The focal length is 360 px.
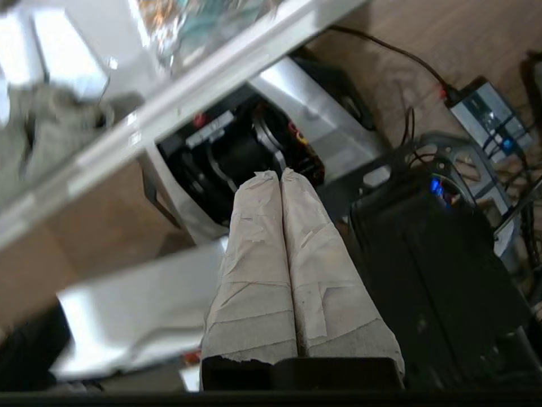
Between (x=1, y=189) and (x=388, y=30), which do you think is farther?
(x=388, y=30)

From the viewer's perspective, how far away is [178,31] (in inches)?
18.76

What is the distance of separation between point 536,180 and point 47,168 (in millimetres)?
1097

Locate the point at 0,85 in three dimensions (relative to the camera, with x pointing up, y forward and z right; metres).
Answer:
(0.213, 0.622, -0.487)

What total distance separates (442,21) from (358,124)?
0.310 m

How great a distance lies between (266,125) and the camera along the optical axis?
0.777 metres

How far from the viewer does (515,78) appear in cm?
86.0

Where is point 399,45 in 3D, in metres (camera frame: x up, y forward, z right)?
(0.368, 0.869, 0.297)

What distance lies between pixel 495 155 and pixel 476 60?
232mm

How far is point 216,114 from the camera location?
30.96 inches

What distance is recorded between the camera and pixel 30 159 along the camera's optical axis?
21.49 inches

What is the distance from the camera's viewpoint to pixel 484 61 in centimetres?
85.5

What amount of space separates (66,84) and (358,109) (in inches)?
22.59

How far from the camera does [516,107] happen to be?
2.905 ft

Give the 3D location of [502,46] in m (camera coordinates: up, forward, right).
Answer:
(0.345, 0.832, 0.507)

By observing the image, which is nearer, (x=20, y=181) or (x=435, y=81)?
(x=20, y=181)

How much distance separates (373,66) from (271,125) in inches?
12.58

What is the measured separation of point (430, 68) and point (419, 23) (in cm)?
10.3

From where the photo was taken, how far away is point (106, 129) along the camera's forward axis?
504mm

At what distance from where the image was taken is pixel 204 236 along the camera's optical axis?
90.7 centimetres
